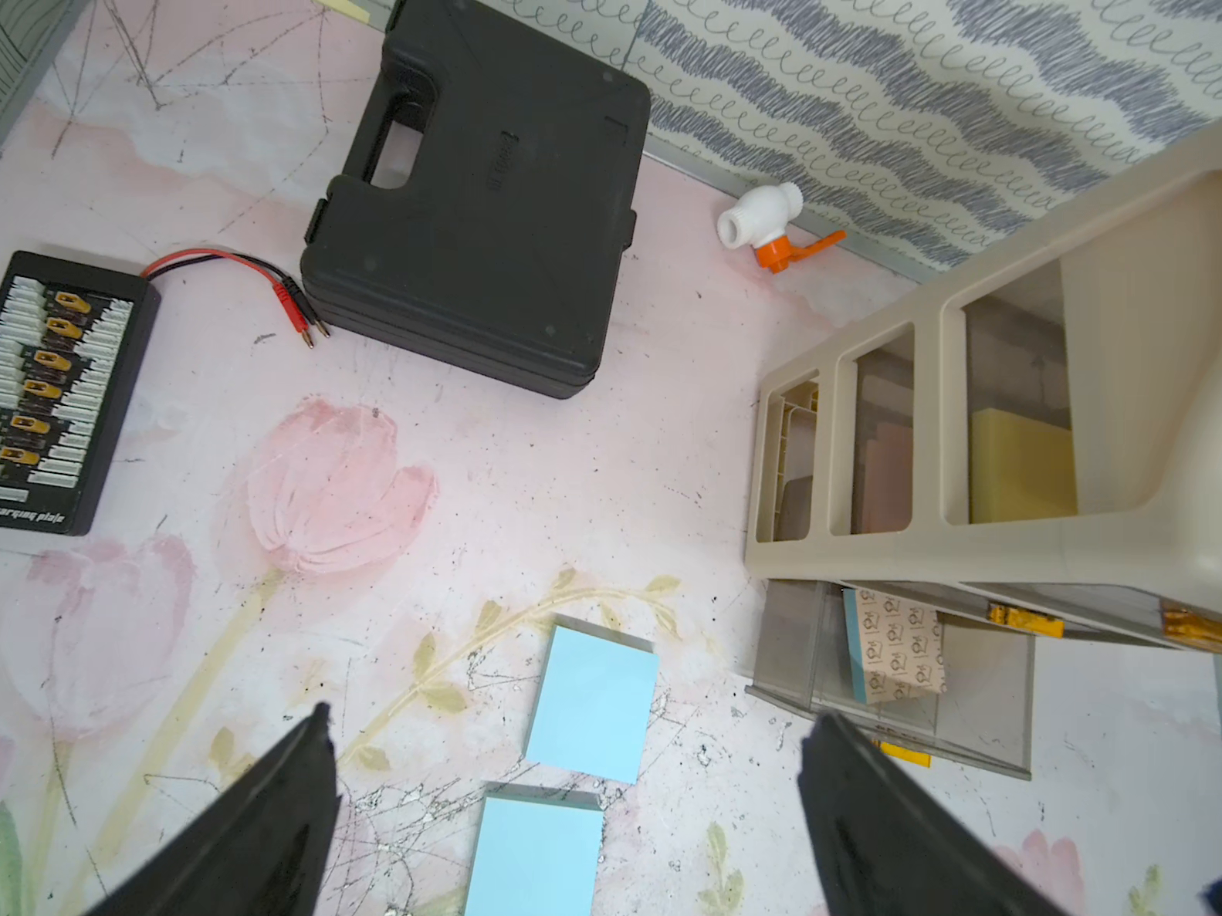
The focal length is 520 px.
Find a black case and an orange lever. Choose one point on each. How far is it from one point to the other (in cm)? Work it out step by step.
Black case: pixel (465, 265), depth ≈ 31.7 cm
Orange lever: pixel (774, 255), depth ≈ 45.2 cm
Difference across the image ≈ 24.7 cm
Depth difference = 45.2 - 31.7 = 13.5 cm
Straight-line distance = √(difference across the image² + depth difference²) = √(24.7² + 13.5²) = 28.1 cm
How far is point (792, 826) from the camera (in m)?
0.372
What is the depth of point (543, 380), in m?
0.347
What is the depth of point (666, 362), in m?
0.421
